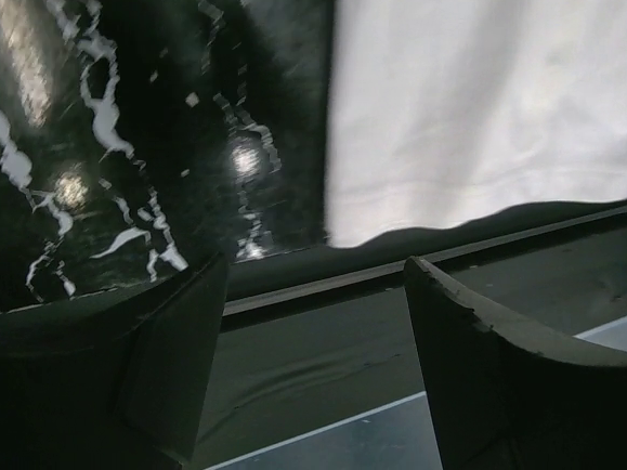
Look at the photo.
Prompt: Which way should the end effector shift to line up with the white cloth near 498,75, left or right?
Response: Right

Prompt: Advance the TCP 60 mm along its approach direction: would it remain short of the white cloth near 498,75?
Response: Yes

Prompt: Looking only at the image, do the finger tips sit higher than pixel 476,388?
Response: Yes

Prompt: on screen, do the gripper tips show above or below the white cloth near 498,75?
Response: Below

